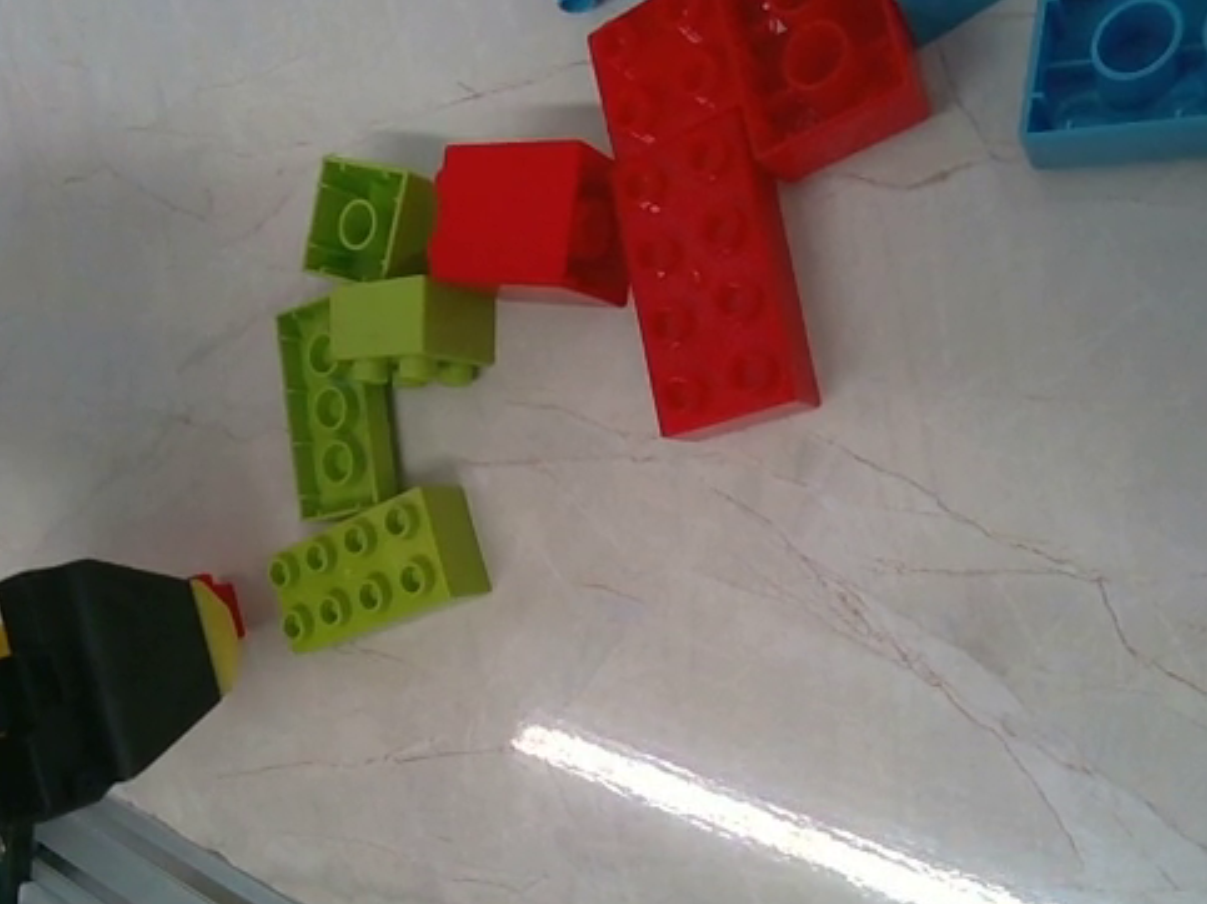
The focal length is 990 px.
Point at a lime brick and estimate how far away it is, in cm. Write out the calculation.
Location: (391, 565)
Edges: (357, 516), (394, 620)
Span in the image = sqrt((394 - 357)^2 + (620 - 516)^2) = 110 px
Actual span: about 3.0 cm
Depth = focal length * actual span / span in the image = 990 * 3.0 / 110 = 27.0 cm
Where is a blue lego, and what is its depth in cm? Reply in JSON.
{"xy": [1140, 78], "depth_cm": 16.4}
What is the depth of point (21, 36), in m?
0.378
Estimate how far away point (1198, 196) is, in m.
0.179
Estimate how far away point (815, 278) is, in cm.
21.9
